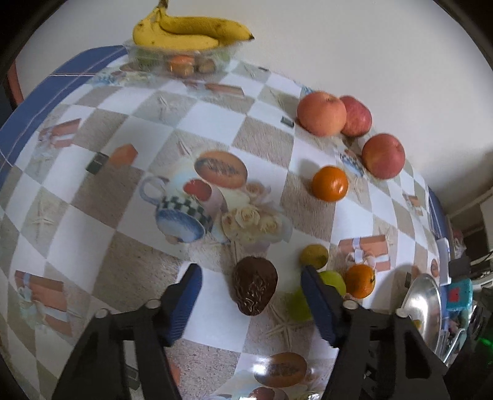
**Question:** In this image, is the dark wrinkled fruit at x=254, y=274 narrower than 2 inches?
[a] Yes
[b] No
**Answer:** a

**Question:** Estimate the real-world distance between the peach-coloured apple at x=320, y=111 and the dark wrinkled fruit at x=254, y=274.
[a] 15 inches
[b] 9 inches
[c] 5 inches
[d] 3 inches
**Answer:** b

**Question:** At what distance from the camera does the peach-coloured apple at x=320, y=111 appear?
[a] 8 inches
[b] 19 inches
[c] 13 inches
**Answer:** a

